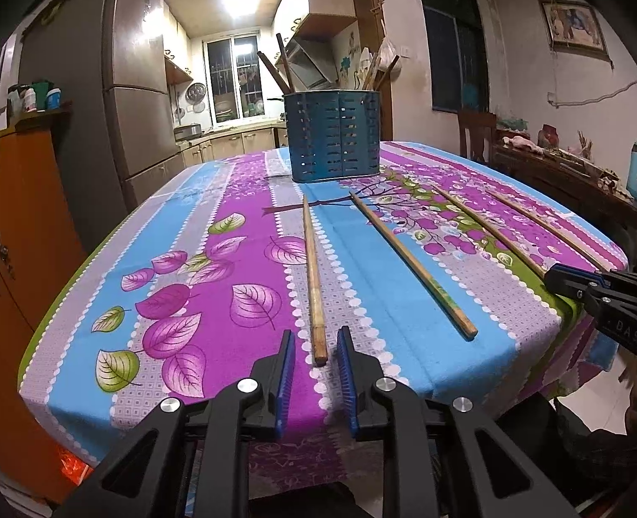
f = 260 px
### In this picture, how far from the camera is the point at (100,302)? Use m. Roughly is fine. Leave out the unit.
0.17

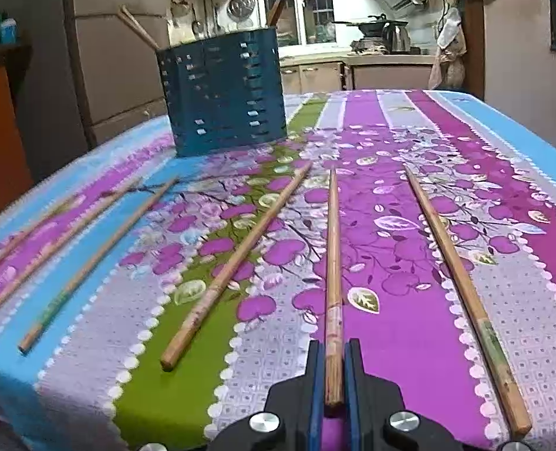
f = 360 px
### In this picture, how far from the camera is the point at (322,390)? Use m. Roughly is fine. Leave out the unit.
0.09

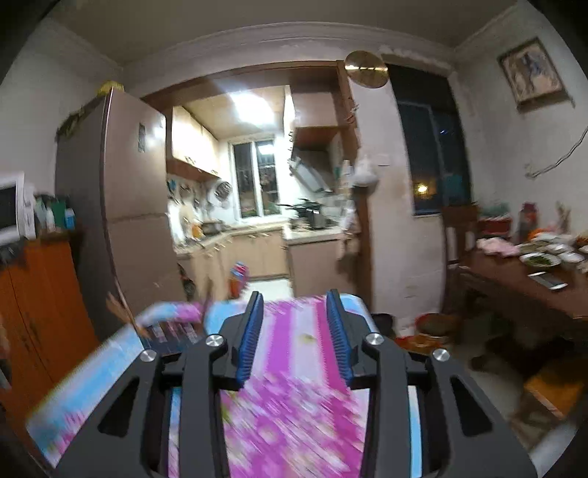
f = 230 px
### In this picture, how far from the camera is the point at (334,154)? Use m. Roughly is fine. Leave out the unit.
2.09

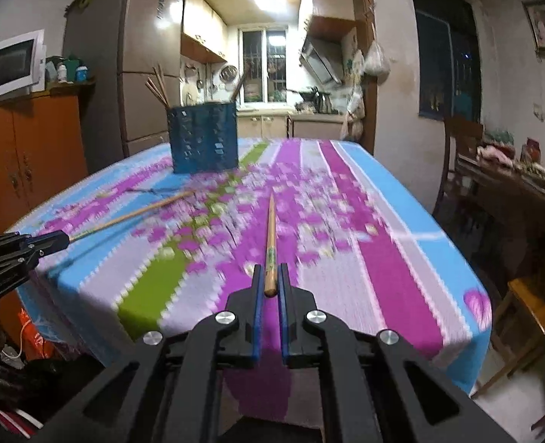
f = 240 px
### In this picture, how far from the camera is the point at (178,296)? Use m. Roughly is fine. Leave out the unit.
0.17

